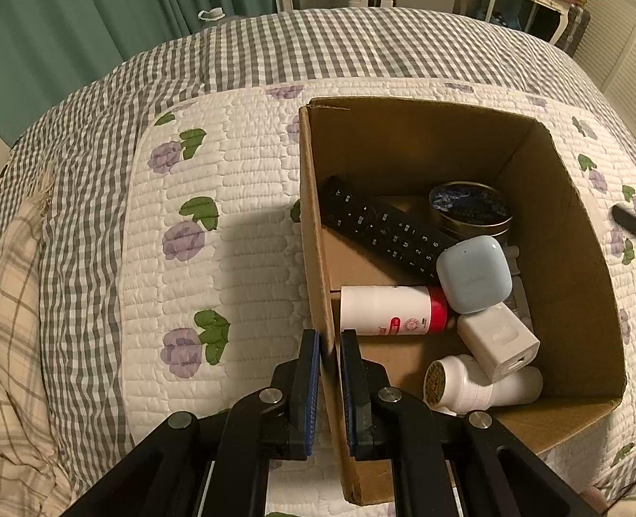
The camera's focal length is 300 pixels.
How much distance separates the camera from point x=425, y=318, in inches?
The camera is 7.4in from point x=425, y=318.
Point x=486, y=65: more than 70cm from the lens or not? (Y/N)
N
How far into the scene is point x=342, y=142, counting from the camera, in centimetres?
19.4cm, roughly.
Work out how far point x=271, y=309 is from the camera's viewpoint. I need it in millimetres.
228mm or so.
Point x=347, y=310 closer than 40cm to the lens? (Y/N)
Y
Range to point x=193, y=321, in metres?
Roughly 0.231m from the viewpoint.
